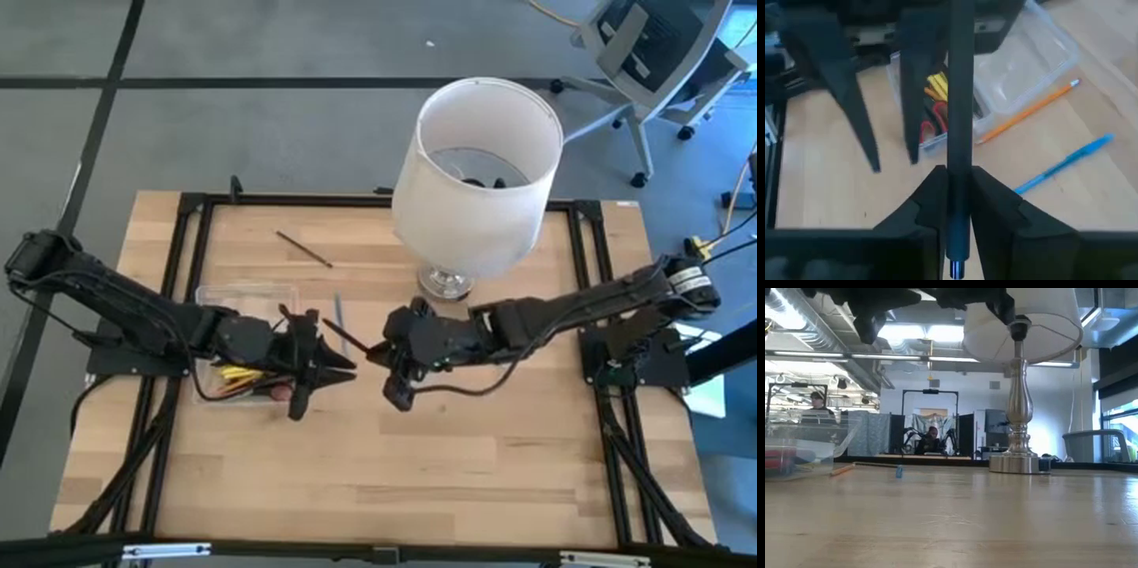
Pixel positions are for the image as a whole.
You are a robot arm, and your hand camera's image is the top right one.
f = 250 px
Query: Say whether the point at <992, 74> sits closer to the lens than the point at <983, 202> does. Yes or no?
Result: no
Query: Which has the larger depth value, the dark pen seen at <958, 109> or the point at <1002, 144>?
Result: the point at <1002, 144>
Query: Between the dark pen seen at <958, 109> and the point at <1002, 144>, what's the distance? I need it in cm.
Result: 27.5cm
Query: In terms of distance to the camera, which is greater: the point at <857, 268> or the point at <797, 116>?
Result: the point at <797, 116>
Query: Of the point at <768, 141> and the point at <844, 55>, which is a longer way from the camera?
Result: the point at <768, 141>
